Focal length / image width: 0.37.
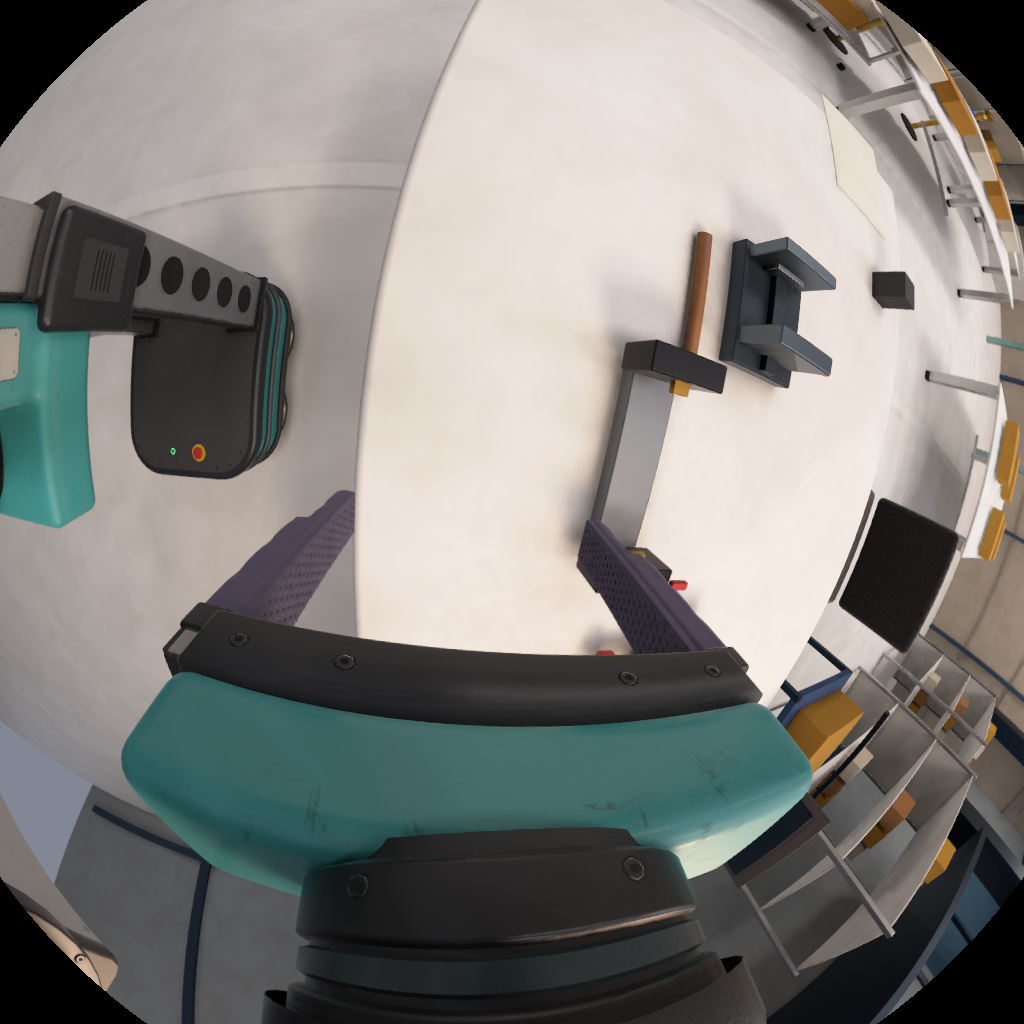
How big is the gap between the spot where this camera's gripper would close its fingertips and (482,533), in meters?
0.301

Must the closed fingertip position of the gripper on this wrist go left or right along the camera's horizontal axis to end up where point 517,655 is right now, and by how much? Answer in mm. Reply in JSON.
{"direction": "right", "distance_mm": 24}

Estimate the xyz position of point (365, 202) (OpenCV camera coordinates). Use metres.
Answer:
(-0.457, -0.966, 0.842)

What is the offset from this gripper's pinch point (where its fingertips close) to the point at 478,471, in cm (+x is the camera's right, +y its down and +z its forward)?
(-1.9, -5.9, 26.8)

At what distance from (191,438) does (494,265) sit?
921 mm

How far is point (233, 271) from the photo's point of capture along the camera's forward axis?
52.1cm

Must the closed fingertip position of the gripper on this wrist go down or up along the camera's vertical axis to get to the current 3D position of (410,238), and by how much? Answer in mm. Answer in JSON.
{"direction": "up", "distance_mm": 330}

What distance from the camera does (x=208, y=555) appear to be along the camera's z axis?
1119 millimetres

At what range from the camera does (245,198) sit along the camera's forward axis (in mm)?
720

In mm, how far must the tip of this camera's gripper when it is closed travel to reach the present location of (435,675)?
142

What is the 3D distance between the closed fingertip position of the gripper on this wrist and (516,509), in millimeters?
299

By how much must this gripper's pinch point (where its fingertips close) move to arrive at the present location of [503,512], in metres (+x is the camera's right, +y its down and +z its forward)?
(0.012, -0.007, 0.295)

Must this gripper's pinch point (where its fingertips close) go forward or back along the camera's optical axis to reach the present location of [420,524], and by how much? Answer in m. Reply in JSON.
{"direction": "forward", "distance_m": 0.277}

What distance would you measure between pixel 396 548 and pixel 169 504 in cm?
125.4

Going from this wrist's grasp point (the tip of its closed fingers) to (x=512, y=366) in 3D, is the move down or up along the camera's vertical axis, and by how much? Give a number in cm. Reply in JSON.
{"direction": "up", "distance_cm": 18.4}

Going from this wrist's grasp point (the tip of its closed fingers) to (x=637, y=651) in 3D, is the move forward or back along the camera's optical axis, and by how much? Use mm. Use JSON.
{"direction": "back", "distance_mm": 73}

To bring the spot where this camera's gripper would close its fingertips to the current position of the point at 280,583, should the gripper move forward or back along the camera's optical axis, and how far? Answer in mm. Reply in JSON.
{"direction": "back", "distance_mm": 102}

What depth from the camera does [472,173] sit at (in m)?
0.334

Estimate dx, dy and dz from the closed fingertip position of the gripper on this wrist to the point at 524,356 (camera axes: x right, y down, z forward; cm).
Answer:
(3.8, -19.7, 22.8)

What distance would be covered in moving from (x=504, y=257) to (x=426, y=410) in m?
0.213
